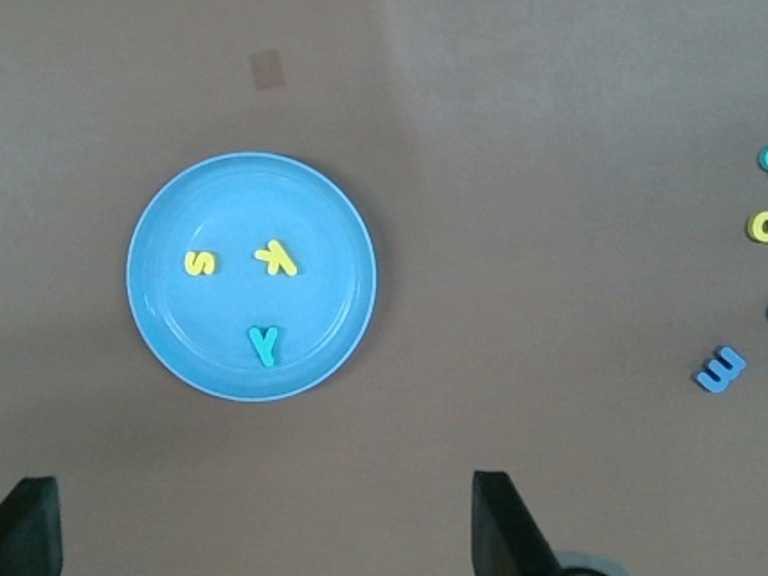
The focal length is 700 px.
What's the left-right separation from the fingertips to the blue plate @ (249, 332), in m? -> 0.04 m to the left
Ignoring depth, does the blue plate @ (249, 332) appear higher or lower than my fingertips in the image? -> higher
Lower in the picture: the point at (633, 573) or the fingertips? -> the point at (633, 573)
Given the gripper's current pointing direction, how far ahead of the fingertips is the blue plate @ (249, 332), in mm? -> 400 mm
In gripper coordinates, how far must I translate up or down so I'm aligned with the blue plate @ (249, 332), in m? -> 0.06 m down
